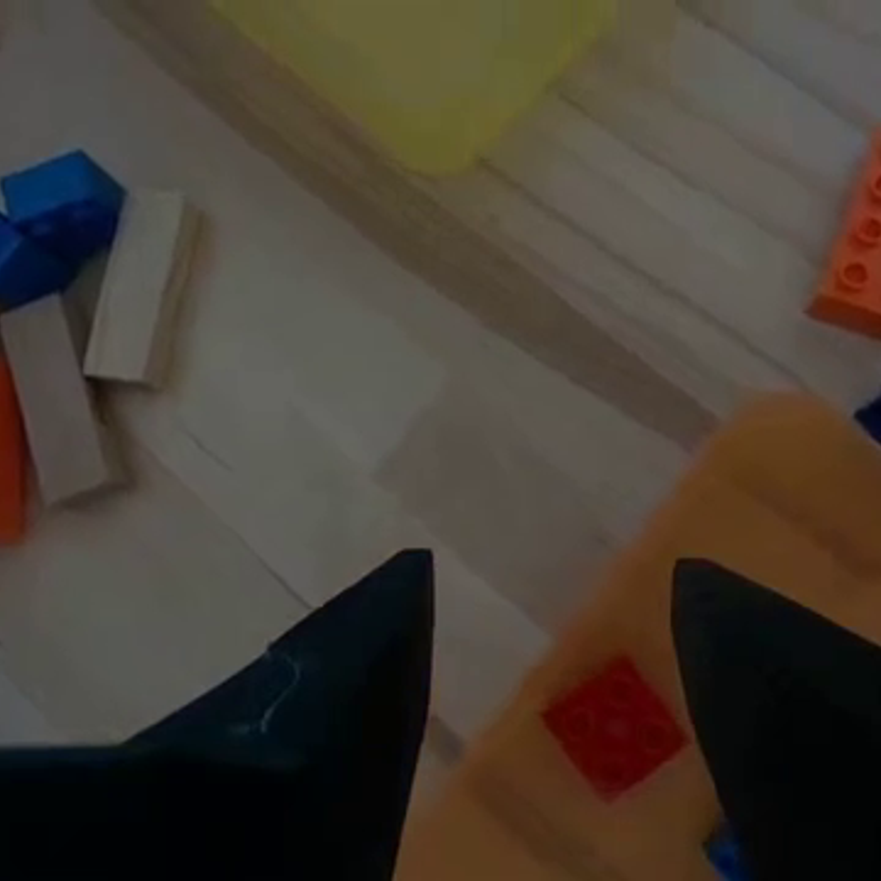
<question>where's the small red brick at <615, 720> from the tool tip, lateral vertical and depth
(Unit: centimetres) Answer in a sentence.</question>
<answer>Along the gripper's own axes, the small red brick at <615, 720> is offset from the fingertips by 2.7 centimetres right, 10.7 centimetres down and 10.0 centimetres forward.</answer>
